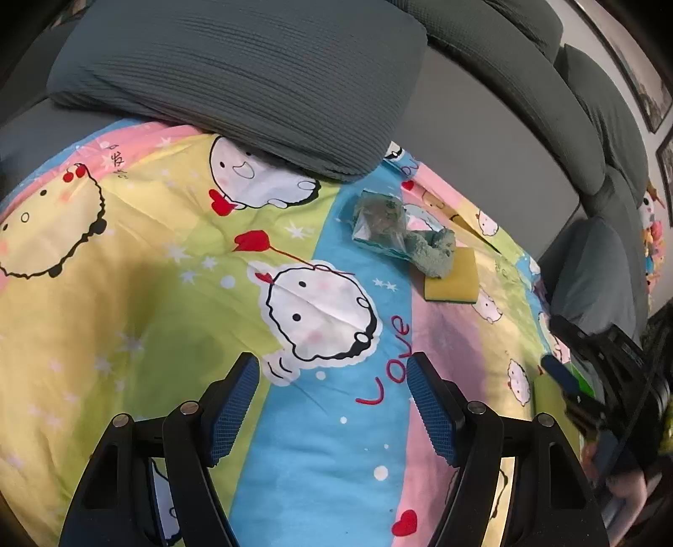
[request] For the spot at column 141, row 180 and the spot at column 480, row 196, whose distance to the camera is larger?
[reply] The spot at column 480, row 196.
[request] For the spot at column 468, row 145 and the spot at column 237, row 455, whose distance to the camera is larger?
[reply] The spot at column 468, row 145.
[request] For the spot at column 259, row 206 and the spot at column 342, row 509, whose distance to the camera is larger?
[reply] The spot at column 259, row 206.
[request] What's the distance to the spot at column 398, row 343 from the camera position? [cm]
[reply] 22.9cm.
